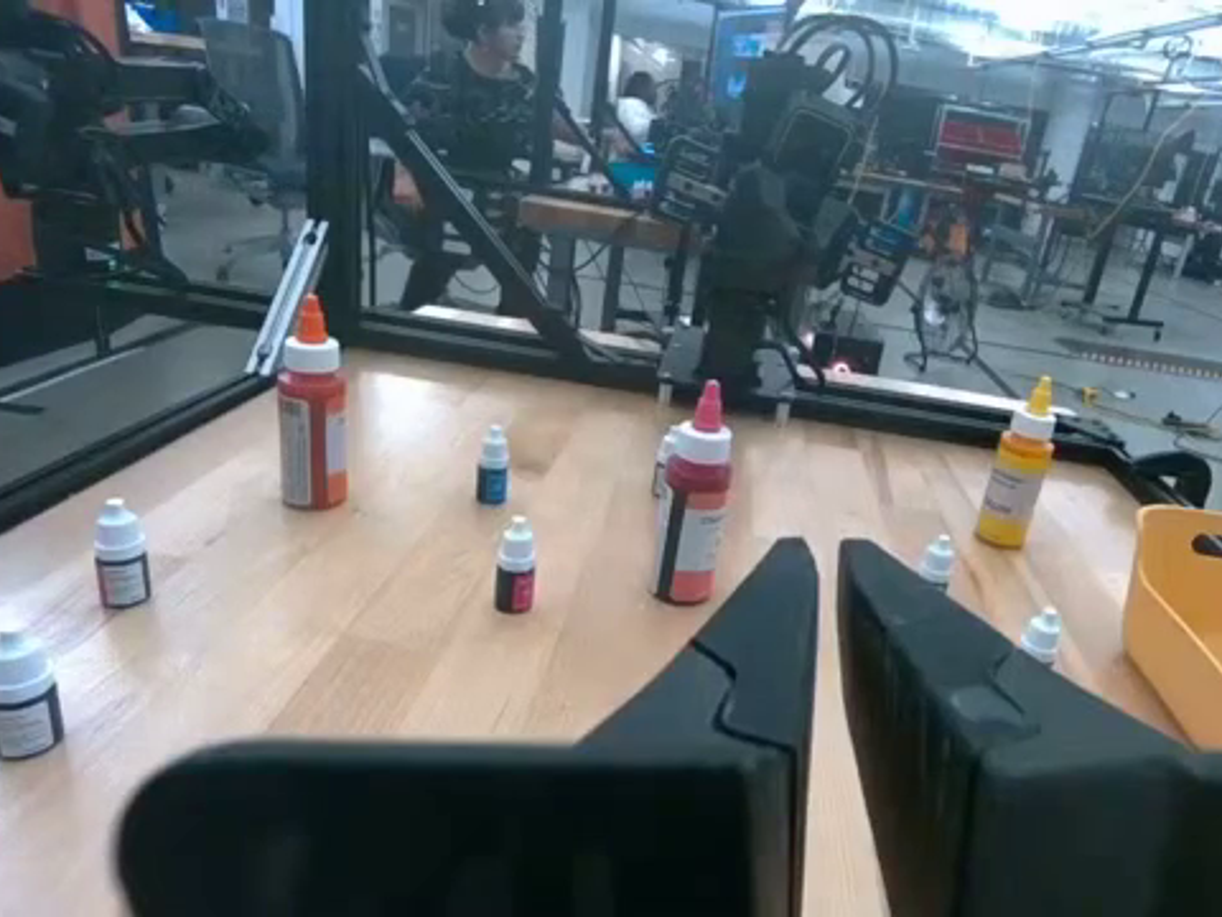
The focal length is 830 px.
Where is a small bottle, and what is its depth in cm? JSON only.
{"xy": [120, 543], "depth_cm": 36.2}
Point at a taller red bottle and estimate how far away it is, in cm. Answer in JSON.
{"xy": [693, 505], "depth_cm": 42.4}
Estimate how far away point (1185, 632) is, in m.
0.405
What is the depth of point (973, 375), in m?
4.763
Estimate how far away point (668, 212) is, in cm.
56.9
